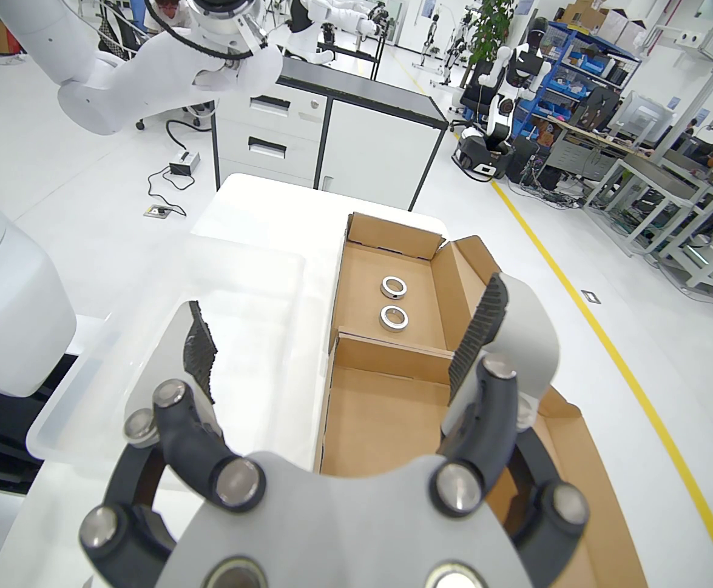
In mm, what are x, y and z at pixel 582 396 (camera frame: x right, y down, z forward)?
(1187, 541, 1510)

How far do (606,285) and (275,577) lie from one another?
123.22 inches

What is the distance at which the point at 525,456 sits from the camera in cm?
7.1

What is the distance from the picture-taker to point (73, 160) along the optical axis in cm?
193.0

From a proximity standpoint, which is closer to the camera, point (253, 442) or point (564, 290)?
point (253, 442)

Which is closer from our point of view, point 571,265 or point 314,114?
point 314,114

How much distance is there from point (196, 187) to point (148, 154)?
61.3 cm

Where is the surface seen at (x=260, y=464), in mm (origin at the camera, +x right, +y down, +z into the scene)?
(-21, 36, 62)

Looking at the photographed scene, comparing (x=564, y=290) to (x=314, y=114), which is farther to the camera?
(x=564, y=290)

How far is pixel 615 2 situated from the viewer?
3567 millimetres

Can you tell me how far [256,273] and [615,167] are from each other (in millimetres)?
4685

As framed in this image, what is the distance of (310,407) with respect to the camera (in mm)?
386

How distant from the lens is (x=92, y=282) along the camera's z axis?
1331 millimetres

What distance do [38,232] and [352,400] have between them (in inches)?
80.75

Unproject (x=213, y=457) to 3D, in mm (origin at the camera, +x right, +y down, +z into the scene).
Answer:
(-32, 36, 64)

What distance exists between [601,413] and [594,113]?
145.40 inches

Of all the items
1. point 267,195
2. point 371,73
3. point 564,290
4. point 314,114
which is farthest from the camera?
point 371,73

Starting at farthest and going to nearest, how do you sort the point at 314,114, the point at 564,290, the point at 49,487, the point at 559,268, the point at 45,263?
the point at 559,268, the point at 564,290, the point at 314,114, the point at 45,263, the point at 49,487

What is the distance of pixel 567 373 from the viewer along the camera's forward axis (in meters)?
1.60

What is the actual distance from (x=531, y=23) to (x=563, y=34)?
1.62m

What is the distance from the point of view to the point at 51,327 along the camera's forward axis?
36.6cm

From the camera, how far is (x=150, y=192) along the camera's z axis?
73.55 inches

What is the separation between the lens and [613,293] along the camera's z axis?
7.607 ft
